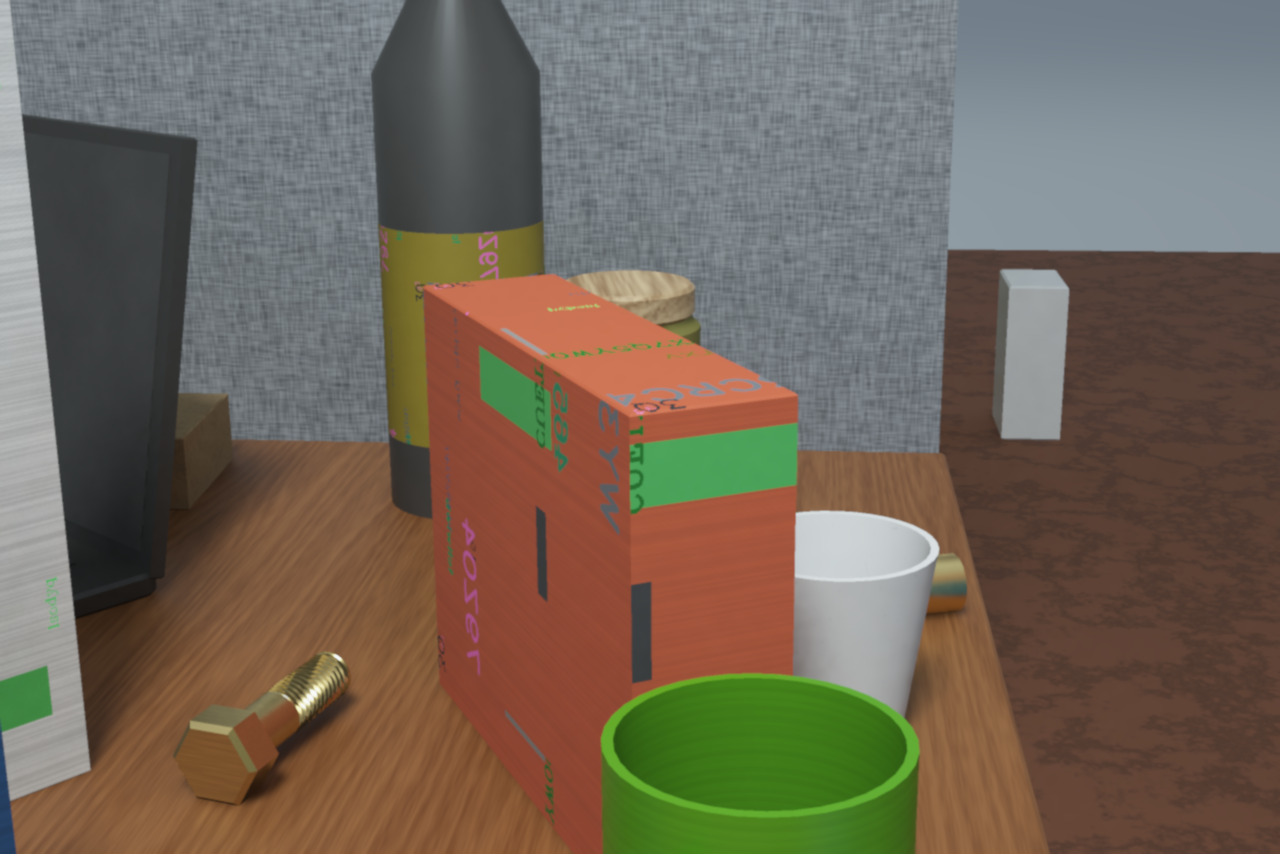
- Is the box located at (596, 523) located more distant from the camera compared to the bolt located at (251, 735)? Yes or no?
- No
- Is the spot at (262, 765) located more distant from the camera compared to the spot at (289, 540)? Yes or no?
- No
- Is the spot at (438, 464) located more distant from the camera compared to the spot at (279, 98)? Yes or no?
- No
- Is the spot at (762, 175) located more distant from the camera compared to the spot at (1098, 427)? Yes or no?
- No
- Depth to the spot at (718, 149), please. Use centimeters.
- It's 117 centimeters away.
